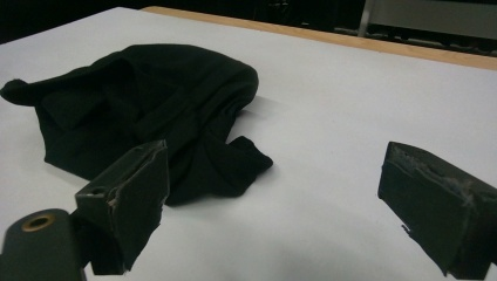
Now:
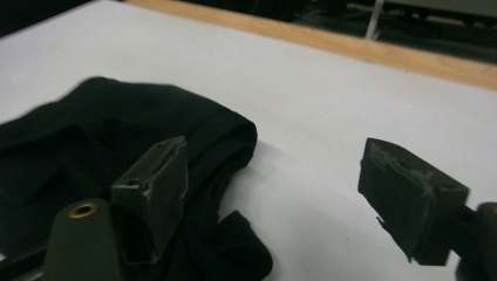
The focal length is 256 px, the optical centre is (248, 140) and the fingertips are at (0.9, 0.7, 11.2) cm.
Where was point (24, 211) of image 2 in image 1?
[70, 134]
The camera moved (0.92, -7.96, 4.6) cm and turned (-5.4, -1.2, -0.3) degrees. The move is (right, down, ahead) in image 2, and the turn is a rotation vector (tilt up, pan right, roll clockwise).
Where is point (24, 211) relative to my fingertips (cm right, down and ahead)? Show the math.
Same point in image 1: (70, 134)
Lens distortion: small
With the camera's turn undone = (70, 134) rotated by (5.4, 1.2, 0.3) degrees = (77, 109)
Disparity in y = 109 − 211 = -102 px
Pixels from centre = 109 − 140 = -31 px
Depth = (focal length × move down − pixels from centre × move ahead) / disparity = (256 × (-7.96) − (-31) × 4.6) / (-102) = (-2037.76 − (-142.6)) / (-102) = -1895.16 / (-102) = 18.6 cm
Right of the camera ≈ -16.5 cm
Down from the camera ≈ 5.2 cm
From the fingertips = (right, down, depth) − fingertips = (-16.5, 5.2, 18.6) − (0.9, 0.7, 11.2) = (-17.4, 4.5, 7.4) cm
Between the fingers? no
